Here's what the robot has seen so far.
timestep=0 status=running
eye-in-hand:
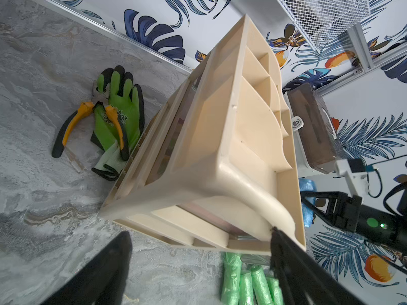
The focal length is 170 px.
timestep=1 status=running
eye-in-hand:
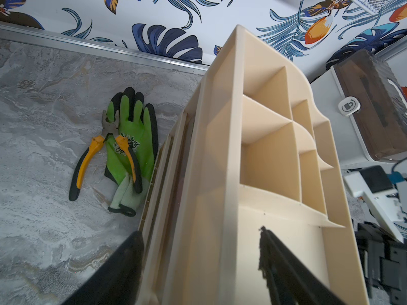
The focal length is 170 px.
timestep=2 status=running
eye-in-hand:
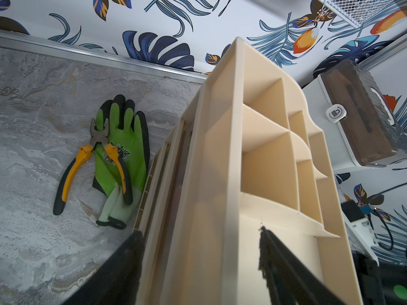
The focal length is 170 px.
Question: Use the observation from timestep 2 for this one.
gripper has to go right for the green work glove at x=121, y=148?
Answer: No.

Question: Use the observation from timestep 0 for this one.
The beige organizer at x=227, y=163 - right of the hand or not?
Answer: Yes.

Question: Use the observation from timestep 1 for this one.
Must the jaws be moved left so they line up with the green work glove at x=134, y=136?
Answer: Yes.

